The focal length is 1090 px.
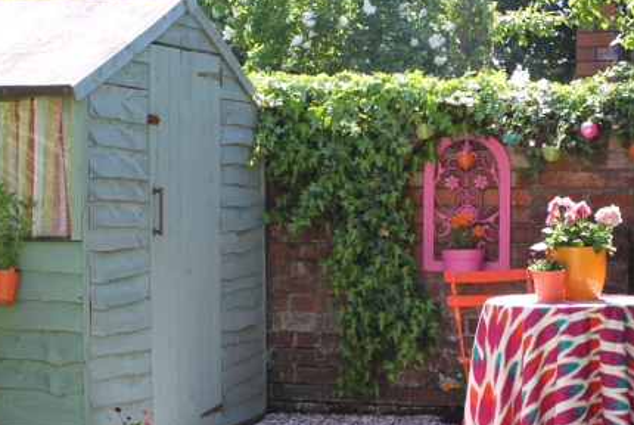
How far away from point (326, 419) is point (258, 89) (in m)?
2.05

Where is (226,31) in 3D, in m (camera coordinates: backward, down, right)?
(-10.85, -1.78, -0.89)

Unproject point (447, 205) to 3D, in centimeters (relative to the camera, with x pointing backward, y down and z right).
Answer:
(-652, -4, 78)

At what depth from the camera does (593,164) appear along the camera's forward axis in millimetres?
6263

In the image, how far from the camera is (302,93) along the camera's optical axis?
6.57m

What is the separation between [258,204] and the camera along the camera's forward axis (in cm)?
672

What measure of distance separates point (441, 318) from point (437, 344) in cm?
16

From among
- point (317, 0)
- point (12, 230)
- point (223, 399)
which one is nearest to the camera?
point (12, 230)

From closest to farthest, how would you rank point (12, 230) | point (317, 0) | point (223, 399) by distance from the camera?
point (12, 230) → point (223, 399) → point (317, 0)

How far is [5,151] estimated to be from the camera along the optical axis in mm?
4751

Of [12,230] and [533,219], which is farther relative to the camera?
[533,219]

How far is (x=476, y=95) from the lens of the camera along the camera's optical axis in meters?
6.32

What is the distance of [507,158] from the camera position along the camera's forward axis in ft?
20.9

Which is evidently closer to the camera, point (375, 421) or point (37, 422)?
point (37, 422)

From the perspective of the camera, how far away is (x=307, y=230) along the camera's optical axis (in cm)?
677

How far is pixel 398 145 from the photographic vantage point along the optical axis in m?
6.43

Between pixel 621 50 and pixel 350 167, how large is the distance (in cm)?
399

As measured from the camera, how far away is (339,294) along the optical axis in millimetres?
6664

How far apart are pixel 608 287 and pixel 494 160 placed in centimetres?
99

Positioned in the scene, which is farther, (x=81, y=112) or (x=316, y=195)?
(x=316, y=195)

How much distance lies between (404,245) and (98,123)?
8.03 ft

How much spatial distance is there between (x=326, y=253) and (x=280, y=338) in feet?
2.01

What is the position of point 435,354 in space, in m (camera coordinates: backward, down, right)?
(-6.56, 0.86, 0.72)
